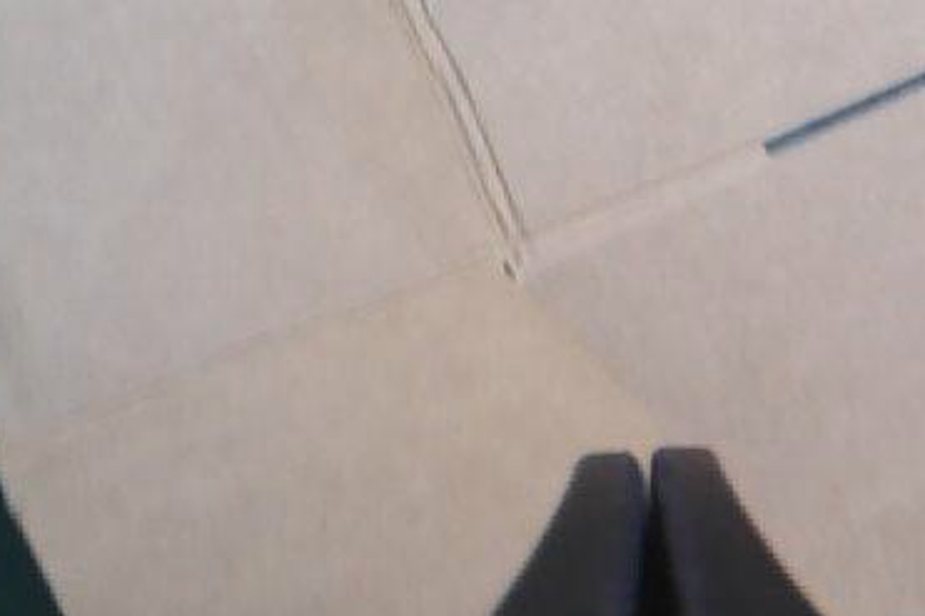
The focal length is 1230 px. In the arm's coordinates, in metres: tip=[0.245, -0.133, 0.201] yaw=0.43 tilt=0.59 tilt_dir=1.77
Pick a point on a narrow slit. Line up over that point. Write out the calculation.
Narrow slit: at (886, 96)
Spot straight below the gripper: (552, 513)
Error right in the picture ≈ 0.076 m
Error up in the picture ≈ 0.089 m
Picture right, in the arm's axes = (cos(yaw), sin(yaw)) = (cos(0.43), sin(0.43)) = (0.909, 0.417)
Picture up, in the arm's axes = (-sin(yaw), cos(yaw)) = (-0.417, 0.909)
Move = error right * picture right + error up * picture up = 0.076 * (0.909, 0.417) + 0.089 * (-0.417, 0.909) = (0.032, 0.113) m
Goal = tip + move = (0.245, -0.133) + (0.032, 0.113) = (0.277, -0.020) m
Length of the move = sqrt(0.032^2 + 0.113^2) = 0.117 m
Lined up before the move (within 0.02 m)? 0.117 >= 0.02, so no
